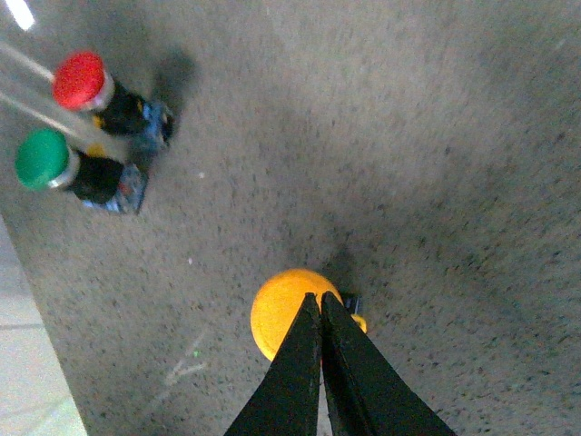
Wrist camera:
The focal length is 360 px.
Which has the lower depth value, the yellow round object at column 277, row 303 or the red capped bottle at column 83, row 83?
yellow round object

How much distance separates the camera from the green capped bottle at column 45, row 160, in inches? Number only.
8.5

